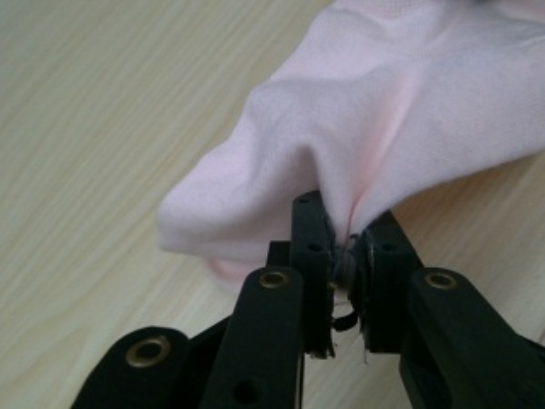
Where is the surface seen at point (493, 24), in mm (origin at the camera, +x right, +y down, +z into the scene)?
(56, -46, 89)

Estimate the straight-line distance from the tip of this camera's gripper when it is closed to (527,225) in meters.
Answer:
0.064

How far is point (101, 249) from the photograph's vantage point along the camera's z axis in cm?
18.7

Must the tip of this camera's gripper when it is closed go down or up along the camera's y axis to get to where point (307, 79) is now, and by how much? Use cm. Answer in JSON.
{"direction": "up", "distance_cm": 4.2}

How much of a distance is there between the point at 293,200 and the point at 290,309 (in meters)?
0.033

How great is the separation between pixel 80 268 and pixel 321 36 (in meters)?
0.156

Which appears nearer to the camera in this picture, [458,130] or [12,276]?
[458,130]

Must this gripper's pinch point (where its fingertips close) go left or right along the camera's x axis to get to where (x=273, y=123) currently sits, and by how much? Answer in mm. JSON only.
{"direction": "left", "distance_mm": 19}

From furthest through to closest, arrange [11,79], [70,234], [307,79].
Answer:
1. [11,79]
2. [70,234]
3. [307,79]

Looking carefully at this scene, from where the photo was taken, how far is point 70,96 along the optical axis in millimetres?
249

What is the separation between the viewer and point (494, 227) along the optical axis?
0.118 m

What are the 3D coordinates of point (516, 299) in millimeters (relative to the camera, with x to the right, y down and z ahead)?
(76, 29, 108)

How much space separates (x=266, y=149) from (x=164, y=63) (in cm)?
16.3

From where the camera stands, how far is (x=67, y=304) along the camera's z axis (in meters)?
0.182

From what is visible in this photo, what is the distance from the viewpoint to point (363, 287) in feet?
0.257

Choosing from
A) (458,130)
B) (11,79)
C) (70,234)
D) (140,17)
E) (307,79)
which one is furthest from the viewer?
(11,79)

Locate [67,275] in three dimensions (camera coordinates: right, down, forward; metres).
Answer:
(-0.100, 0.035, 0.189)

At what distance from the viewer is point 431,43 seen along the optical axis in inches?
3.58

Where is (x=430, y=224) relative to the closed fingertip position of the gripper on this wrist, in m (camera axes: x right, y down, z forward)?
(0.036, -0.001, 0.015)

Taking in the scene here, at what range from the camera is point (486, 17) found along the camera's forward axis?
92 mm

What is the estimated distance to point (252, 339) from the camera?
0.183 ft

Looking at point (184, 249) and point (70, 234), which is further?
point (70, 234)

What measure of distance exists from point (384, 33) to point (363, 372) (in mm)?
104

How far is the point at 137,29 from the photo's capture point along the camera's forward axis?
0.249m

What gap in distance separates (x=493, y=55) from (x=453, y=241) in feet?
0.218

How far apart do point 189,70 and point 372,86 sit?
0.491ft

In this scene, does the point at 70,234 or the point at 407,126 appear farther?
the point at 70,234
